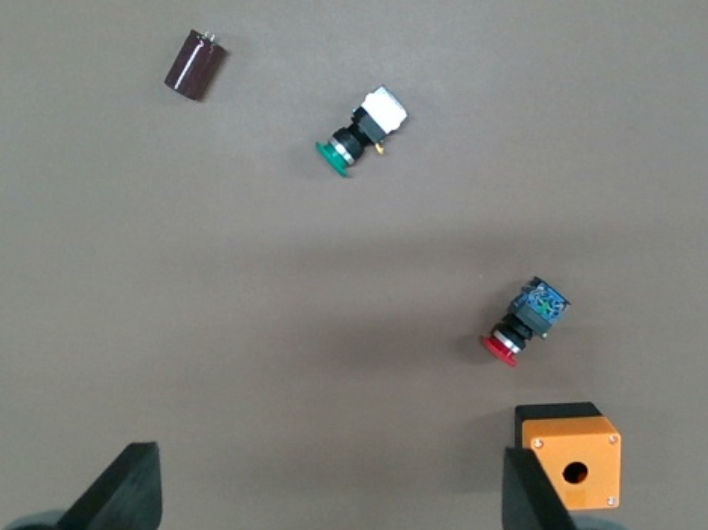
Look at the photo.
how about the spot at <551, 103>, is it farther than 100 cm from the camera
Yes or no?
no
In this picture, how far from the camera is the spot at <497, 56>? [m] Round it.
~0.50 m
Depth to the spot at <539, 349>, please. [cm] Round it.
~55 cm
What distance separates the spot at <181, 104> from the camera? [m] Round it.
~0.52 m
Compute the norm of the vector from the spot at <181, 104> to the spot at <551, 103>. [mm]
~325 mm
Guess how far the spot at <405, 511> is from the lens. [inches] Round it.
~23 in
